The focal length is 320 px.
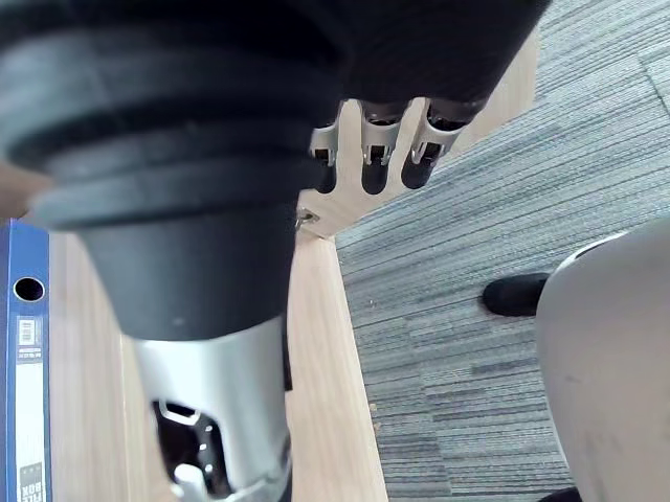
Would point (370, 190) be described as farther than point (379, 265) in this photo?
No

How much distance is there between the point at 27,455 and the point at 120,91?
39.9cm

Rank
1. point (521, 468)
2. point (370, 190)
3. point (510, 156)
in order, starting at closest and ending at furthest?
point (370, 190)
point (521, 468)
point (510, 156)

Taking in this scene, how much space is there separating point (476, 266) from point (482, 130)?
0.230 m

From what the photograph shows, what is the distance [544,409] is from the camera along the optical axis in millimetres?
487

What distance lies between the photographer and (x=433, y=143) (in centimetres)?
15.1

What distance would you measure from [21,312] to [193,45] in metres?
0.400

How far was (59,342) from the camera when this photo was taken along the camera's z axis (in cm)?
32.1

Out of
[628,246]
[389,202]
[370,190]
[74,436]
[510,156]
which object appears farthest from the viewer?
[389,202]

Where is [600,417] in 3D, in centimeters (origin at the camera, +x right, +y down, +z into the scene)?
(11.0, 6.2, 12.5)

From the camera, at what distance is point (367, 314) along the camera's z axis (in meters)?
0.657

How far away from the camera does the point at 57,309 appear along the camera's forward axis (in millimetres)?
331

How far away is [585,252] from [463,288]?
16.88 inches

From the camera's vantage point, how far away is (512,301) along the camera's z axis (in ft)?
1.699

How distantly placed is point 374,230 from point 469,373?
1.079 ft

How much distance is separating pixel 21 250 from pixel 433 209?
0.614 m

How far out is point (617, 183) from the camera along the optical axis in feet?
1.578

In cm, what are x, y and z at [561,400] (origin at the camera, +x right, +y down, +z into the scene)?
(10.8, 6.3, 14.4)

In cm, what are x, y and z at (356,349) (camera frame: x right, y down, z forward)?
(6.0, 17.9, 65.0)

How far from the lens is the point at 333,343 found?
24.22 inches

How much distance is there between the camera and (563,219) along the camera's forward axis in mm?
510

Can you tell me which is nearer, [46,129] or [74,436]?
[46,129]

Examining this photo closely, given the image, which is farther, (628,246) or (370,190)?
(370,190)
